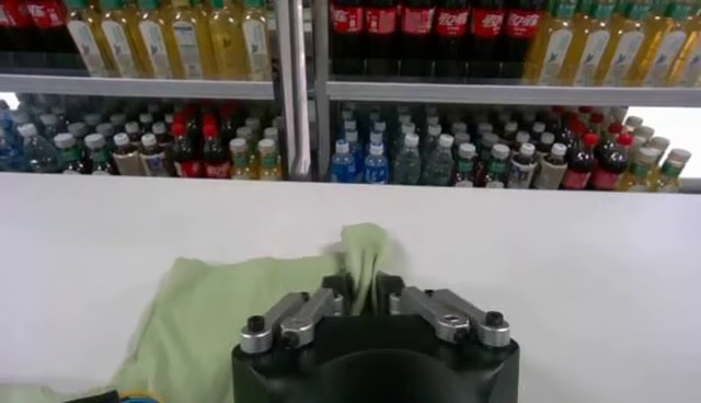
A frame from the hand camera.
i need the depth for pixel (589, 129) 91.6 cm from the camera.
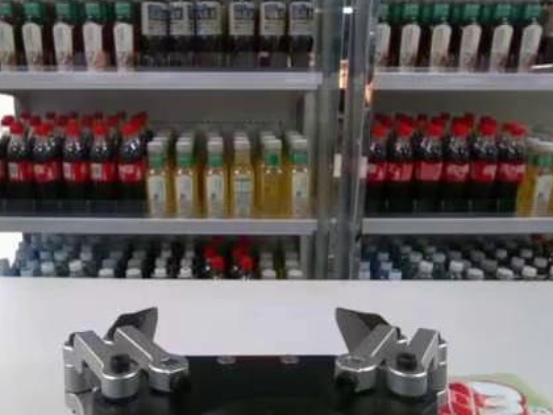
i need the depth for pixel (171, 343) 42.8 cm from the camera.
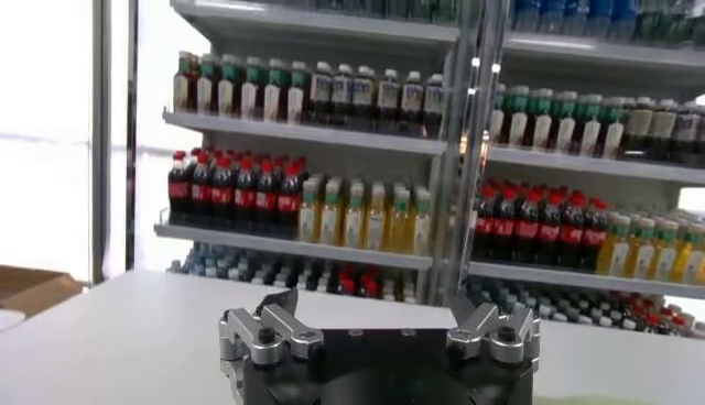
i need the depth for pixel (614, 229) 113.1 cm from the camera.
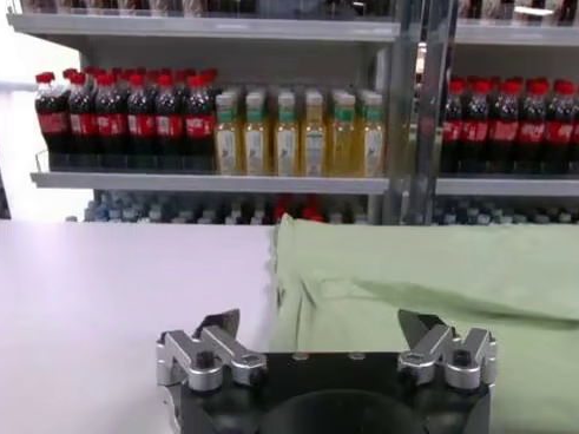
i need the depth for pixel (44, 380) 22.5 cm from the camera.
